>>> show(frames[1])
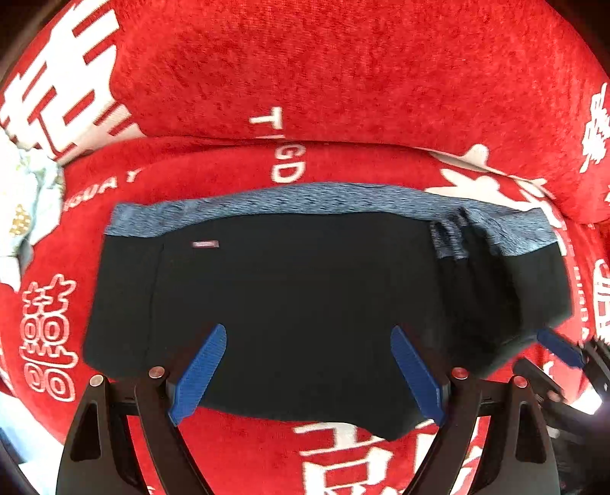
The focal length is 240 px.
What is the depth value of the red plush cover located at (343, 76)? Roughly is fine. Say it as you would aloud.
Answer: Twenty centimetres
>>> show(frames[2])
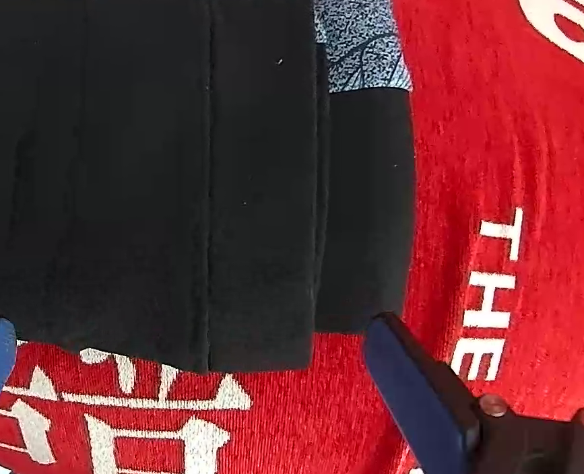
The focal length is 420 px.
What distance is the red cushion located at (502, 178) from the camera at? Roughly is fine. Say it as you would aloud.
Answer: Twenty-three centimetres
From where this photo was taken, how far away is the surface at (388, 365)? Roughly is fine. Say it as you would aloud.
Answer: Eleven centimetres
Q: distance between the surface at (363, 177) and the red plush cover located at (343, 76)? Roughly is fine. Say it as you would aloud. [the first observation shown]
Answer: Thirteen centimetres
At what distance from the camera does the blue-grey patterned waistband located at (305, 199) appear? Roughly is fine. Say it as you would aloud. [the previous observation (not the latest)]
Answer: Twenty-three centimetres
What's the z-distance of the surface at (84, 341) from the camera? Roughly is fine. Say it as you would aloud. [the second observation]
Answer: Fourteen centimetres
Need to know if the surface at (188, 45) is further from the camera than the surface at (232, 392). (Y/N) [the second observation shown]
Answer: N
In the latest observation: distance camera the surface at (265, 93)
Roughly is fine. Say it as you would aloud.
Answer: Sixteen centimetres
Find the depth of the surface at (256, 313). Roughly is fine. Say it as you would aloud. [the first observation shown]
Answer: Twenty centimetres
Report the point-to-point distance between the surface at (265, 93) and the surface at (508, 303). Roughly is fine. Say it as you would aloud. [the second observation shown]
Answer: Twenty centimetres
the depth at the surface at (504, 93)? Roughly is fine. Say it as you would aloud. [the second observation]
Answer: Twenty-four centimetres
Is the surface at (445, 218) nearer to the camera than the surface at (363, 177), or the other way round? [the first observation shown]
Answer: The surface at (445, 218)
